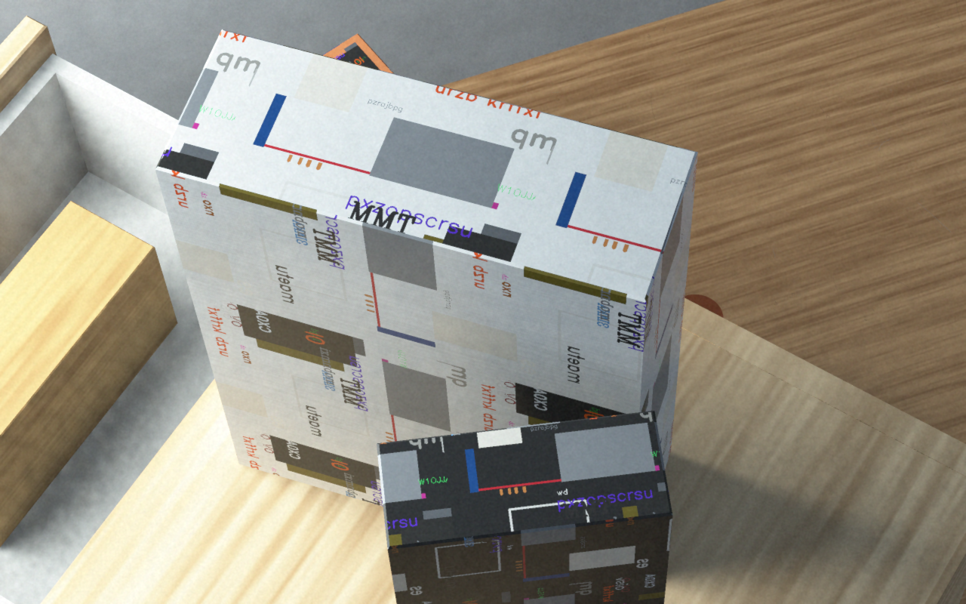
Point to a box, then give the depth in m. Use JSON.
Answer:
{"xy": [416, 261], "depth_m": 0.724}

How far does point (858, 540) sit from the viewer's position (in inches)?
35.11

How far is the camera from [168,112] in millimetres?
1632

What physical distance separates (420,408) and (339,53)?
483 millimetres

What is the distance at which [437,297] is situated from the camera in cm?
74.0

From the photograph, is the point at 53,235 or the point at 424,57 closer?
the point at 53,235

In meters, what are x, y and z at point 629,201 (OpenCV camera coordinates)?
(0.046, -0.031, 0.716)

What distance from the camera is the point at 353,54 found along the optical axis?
4.140 ft

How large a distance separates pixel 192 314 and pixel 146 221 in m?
0.059

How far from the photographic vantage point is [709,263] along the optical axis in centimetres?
139.2

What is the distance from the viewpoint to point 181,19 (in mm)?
1550

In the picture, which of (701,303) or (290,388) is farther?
(701,303)

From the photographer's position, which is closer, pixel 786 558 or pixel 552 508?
pixel 552 508

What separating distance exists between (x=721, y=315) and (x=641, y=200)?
523 mm

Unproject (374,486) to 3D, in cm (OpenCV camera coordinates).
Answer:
(-4.2, 7.2, 89.0)

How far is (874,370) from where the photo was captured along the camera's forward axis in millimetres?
1353

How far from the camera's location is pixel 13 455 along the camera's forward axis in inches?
39.32

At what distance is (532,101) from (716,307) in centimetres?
27.4
